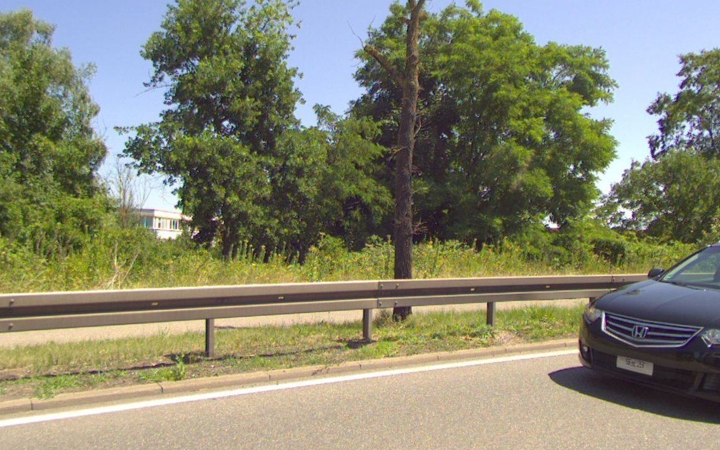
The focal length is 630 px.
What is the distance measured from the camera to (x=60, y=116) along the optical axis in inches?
846

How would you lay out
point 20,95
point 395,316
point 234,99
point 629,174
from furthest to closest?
point 629,174, point 20,95, point 234,99, point 395,316

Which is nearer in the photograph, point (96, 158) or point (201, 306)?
point (201, 306)

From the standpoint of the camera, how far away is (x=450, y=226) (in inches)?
933

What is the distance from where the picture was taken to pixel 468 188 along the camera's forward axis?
2471 cm

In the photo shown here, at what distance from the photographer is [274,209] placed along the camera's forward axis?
20627 mm

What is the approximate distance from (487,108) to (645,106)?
23.7 meters

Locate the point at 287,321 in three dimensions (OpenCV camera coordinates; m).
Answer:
(-0.96, 1.22, 8.17)

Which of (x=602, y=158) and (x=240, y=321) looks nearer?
(x=240, y=321)

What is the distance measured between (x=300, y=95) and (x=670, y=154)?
788 inches

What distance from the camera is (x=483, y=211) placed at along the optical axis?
24517mm

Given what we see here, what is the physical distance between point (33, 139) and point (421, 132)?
14.5m

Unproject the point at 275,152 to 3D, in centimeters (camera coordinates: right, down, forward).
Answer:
(-301, -248, 2177)

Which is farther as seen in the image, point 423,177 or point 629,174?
point 629,174

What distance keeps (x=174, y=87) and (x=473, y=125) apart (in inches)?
462

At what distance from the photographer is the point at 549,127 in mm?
29353

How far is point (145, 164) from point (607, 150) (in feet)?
63.8

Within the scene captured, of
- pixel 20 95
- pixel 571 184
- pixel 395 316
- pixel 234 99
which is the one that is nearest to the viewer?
pixel 395 316

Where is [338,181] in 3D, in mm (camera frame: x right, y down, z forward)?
(-796, -1476, 22318)

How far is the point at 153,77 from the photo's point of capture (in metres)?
23.6

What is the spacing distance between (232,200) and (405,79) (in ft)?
36.1

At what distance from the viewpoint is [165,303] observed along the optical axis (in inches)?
224

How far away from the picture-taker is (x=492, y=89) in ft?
77.1
